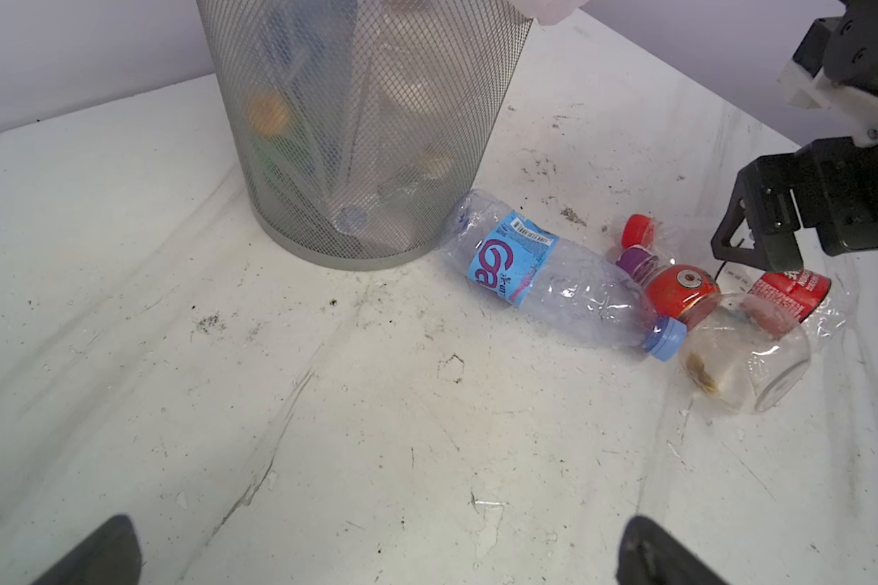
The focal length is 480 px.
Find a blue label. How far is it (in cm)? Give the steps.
Pixel: (515, 251)
Opposite edges: (485, 240), (537, 272)
Apparent size = sqrt((537 - 485)^2 + (272 - 240)^2) = 61 px
Actual size ≈ 4.5 cm
Distance = focal length * actual size / apparent size = 480 * 4.5 / 61 = 35.4 cm
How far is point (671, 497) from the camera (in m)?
0.327
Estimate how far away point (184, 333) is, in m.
0.370
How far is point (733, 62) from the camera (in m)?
0.674
